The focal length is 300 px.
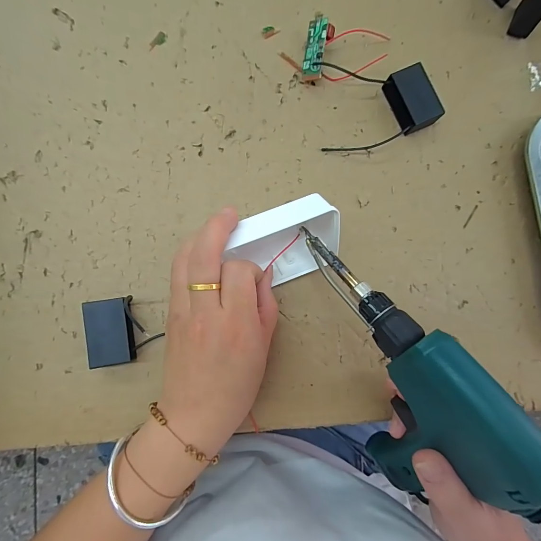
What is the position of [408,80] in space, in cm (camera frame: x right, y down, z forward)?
(11.2, -15.5, 25.9)

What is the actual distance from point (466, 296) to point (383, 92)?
0.190 metres

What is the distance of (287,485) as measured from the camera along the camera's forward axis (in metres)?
0.232

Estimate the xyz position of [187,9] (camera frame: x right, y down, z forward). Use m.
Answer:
(-0.071, -0.221, 0.263)

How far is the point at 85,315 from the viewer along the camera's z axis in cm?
21.1

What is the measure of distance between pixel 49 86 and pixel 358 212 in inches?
10.68

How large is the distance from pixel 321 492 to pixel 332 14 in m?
0.400

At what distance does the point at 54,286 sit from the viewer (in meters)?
0.226

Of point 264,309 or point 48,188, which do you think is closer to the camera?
point 264,309

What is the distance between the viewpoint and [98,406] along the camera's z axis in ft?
0.729

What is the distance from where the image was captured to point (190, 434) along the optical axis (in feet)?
0.592

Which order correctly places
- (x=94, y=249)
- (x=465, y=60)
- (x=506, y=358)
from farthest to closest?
(x=465, y=60) → (x=506, y=358) → (x=94, y=249)

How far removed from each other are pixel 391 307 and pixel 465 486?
10.5cm

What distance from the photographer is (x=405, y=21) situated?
0.283 metres

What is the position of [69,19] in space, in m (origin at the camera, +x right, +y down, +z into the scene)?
(-0.166, -0.206, 0.251)

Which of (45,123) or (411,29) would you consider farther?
(411,29)

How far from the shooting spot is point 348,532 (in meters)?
0.194

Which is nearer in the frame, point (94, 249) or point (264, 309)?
point (264, 309)

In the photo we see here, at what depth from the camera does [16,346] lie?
0.719 feet

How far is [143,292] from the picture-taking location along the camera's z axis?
0.772 ft

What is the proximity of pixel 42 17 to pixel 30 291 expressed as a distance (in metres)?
0.223

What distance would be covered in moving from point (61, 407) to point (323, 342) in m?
0.206

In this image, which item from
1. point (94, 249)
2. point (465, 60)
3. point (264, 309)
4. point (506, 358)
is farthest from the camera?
point (465, 60)
